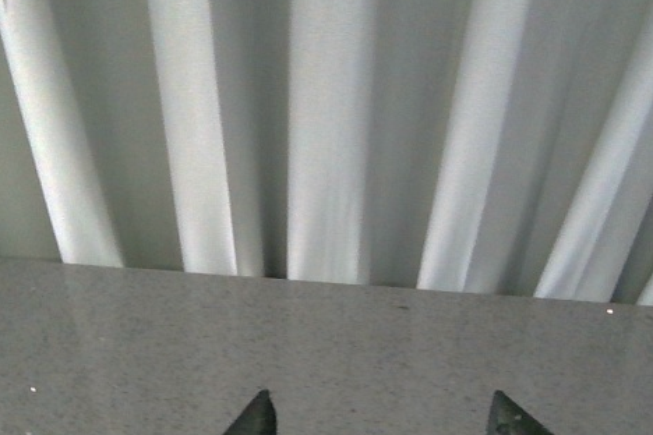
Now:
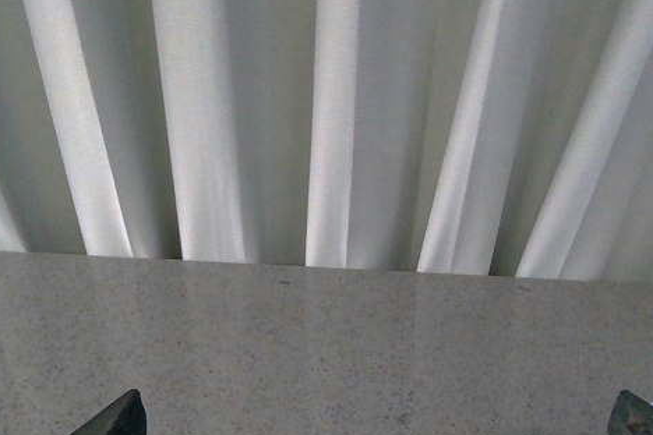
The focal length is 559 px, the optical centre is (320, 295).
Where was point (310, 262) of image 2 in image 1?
[423, 285]
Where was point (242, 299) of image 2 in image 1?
[364, 325]
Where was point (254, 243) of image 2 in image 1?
[368, 263]
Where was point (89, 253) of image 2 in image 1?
[188, 269]
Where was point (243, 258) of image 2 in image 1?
[354, 279]
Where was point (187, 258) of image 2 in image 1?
[294, 278]
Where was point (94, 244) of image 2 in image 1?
[195, 261]
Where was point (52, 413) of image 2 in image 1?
out of view
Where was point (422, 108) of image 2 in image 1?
[561, 126]
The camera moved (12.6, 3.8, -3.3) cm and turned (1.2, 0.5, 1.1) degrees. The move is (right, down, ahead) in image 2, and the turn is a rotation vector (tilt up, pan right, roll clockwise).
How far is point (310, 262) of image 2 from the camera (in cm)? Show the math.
Same point in image 1: (423, 285)
Lens distortion: small
Corrected for the turn = (423, 285) rotated by (-1.2, -0.5, -1.1) degrees = (418, 295)
Parallax in x = 418 − 310 = 108 px
Pixels from centre = 418 − 320 = 98 px
Depth = (focal length × move right − pixels from centre × move ahead) ÷ parallax = (559 × 12.6 − 98 × (-3.3)) ÷ 108 = (7043.4 − (-323.4)) ÷ 108 = 7366.8 ÷ 108 = 68.2 cm
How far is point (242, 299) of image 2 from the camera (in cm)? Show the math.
Same point in image 1: (364, 325)
Lens distortion: small
Corrected for the turn = (364, 325) rotated by (-1.2, -0.5, -1.1) degrees = (360, 336)
Parallax in x = 360 − 242 = 118 px
Pixels from centre = 360 − 320 = 40 px
Depth = (focal length × move right − pixels from centre × move ahead) ÷ parallax = (559 × 12.6 − 40 × (-3.3)) ÷ 118 = (7043.4 − (-132)) ÷ 118 = 7175.4 ÷ 118 = 60.8 cm
